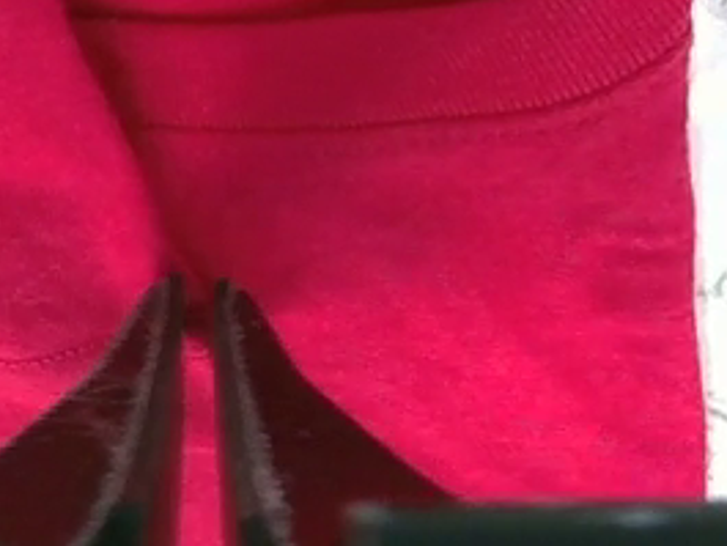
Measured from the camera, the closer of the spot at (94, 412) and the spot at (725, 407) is the spot at (94, 412).
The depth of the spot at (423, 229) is 0.15 meters.
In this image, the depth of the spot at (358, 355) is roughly 0.16 meters.
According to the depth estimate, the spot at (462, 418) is 0.17 meters from the camera.
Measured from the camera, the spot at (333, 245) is 0.15 meters away.
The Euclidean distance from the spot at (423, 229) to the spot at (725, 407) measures 0.06 meters.
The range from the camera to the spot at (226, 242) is 0.15 meters.
